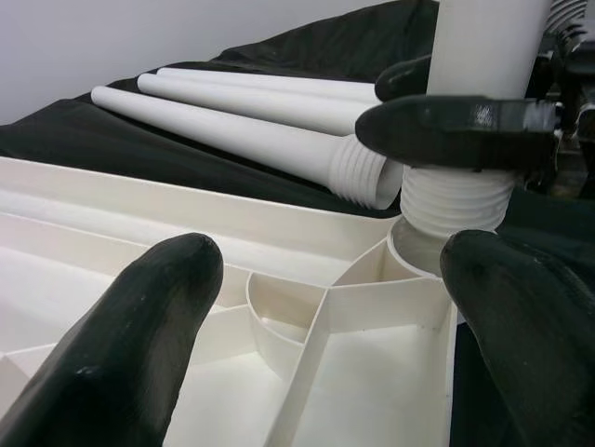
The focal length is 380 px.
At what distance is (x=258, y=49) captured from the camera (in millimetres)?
548

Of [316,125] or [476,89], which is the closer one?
[476,89]

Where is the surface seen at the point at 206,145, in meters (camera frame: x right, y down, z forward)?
(-0.080, -0.064, 0.320)

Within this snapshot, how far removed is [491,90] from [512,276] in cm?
7.8

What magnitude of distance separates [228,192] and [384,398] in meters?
0.167

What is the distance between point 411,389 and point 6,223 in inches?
9.59

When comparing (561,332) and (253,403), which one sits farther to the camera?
(253,403)

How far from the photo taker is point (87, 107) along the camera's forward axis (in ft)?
1.312

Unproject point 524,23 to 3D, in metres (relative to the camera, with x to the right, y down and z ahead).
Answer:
(0.067, -0.060, 0.115)

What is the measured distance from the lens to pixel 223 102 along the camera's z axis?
1.147ft

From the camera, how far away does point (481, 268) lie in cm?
8.2

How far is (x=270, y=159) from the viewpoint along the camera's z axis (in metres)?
0.274

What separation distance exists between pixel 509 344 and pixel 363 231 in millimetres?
119

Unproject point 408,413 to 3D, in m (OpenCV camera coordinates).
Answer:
(0.039, 0.070, 0.139)

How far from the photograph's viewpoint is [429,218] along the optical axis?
15.9cm

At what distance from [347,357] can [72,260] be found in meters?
0.168

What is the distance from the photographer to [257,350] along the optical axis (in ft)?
0.554

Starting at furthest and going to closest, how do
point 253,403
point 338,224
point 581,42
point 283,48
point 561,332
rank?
point 283,48 → point 338,224 → point 253,403 → point 581,42 → point 561,332

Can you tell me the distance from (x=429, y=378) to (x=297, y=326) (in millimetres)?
60

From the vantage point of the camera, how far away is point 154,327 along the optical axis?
6.3 centimetres

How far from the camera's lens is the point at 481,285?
8.1cm

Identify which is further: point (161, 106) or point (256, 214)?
point (161, 106)

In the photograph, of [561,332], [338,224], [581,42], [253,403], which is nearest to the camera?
[561,332]
